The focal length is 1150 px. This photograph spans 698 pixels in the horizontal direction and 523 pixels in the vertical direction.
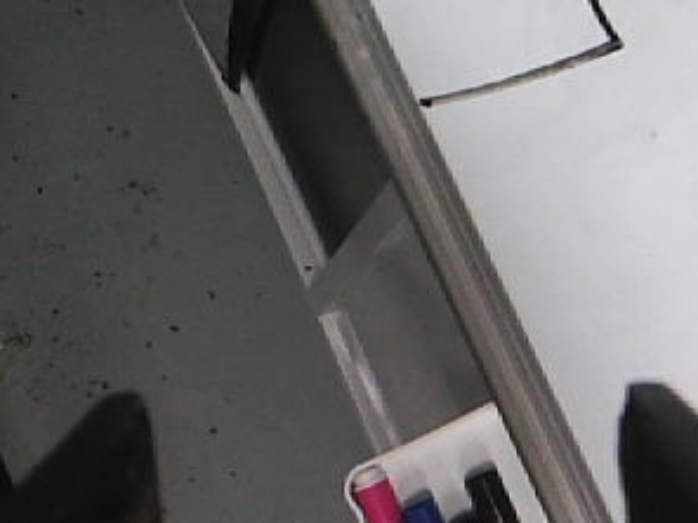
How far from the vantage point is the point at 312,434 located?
1.195m

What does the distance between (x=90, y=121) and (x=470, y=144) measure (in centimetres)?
91.2

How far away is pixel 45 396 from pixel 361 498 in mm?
718

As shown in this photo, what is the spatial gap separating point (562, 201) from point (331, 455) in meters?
0.869

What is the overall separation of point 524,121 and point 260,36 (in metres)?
0.368

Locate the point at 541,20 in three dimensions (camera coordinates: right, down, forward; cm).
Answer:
(5.9, -7.4, 34.9)

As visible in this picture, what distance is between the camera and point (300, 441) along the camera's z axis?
3.908ft

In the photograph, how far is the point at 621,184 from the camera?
13.50 inches

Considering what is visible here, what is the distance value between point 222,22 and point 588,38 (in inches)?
15.75

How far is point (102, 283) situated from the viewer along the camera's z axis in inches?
46.93

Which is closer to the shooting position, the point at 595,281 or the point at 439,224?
the point at 595,281

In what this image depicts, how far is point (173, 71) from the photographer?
1245 millimetres

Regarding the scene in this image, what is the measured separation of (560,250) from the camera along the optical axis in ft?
1.179

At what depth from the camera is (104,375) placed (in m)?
1.175

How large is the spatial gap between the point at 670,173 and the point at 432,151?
0.082 metres

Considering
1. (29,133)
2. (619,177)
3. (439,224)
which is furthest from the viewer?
(29,133)

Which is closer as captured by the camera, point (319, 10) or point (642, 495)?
point (642, 495)

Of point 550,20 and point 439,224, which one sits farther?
point 439,224

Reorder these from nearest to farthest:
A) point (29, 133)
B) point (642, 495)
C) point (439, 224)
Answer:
point (642, 495) → point (439, 224) → point (29, 133)

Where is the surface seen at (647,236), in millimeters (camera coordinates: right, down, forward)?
(89, -7, 341)

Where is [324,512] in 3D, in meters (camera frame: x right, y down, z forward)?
(-0.024, 0.248, 1.181)

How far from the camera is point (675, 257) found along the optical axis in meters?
0.337

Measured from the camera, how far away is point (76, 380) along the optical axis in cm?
116.9
